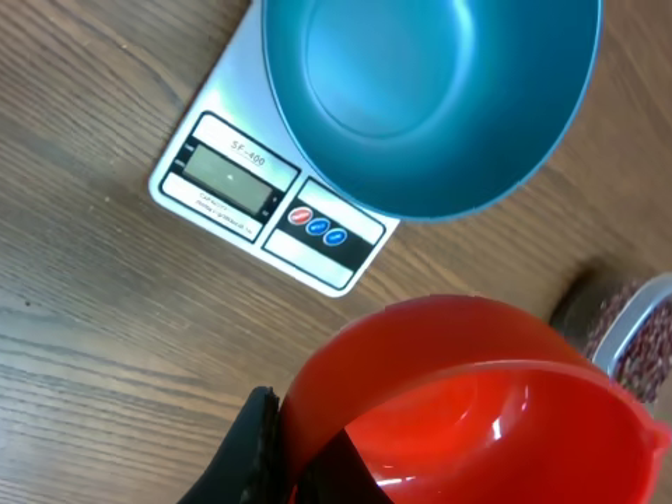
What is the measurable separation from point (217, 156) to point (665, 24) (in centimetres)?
37.0

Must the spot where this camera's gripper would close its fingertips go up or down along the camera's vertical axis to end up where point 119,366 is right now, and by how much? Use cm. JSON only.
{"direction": "down", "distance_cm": 4.2}

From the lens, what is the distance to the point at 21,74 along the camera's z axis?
22.9cm

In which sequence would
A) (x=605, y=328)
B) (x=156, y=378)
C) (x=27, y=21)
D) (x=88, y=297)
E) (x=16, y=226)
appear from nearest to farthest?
(x=27, y=21)
(x=16, y=226)
(x=88, y=297)
(x=156, y=378)
(x=605, y=328)

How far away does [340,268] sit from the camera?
31.2 cm

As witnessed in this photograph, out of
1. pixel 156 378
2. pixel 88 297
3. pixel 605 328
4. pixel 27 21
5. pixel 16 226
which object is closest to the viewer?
pixel 27 21

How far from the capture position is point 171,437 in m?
0.319

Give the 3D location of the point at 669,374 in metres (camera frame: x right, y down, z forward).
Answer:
(0.308, 0.114, 0.446)

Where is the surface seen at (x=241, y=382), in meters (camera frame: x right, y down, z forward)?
(-0.069, 0.096, 0.327)

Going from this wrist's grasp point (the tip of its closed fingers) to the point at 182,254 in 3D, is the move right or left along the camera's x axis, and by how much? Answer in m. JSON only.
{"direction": "left", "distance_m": 0.090}

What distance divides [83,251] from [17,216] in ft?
0.132

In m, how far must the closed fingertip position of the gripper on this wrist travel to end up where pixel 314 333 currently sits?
0.245

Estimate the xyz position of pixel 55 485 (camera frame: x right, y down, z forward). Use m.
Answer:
(-0.194, 0.162, 0.296)

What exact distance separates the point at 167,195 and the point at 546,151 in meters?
0.207

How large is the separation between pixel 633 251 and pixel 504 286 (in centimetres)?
14.1

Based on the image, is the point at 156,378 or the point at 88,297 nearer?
the point at 88,297

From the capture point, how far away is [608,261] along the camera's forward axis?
429 millimetres

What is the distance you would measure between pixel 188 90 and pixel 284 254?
116 mm

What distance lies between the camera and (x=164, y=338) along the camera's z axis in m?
0.297

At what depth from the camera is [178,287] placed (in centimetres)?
29.2

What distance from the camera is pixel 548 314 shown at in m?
0.420

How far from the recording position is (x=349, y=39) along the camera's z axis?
0.846ft

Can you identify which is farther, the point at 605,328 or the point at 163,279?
the point at 605,328

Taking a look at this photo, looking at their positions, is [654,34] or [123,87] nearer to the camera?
[123,87]

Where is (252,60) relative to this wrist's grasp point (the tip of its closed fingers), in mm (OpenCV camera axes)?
(-37, -140, 156)

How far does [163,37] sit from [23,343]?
20.4 centimetres

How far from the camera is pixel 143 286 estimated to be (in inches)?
11.15
